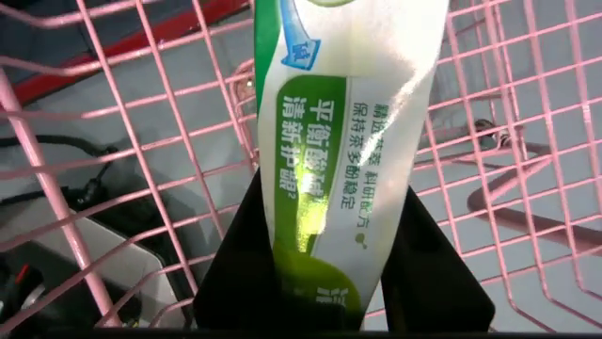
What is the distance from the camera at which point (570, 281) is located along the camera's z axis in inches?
31.62

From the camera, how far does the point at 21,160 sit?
0.768 m

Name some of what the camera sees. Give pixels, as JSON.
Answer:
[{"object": "box", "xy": [348, 122]}]

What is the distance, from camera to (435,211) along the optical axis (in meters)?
0.762

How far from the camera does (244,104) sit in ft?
2.172

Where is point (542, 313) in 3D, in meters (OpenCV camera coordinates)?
(0.641, 0.376, 0.804)

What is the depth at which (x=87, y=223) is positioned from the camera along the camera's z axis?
55.0 centimetres

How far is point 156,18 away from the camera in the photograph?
63.6cm

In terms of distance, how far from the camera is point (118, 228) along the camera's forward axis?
0.569 m

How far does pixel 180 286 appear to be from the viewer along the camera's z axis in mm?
595

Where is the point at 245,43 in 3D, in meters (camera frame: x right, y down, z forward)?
(-0.118, -0.282, 0.683)

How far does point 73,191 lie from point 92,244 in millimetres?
120
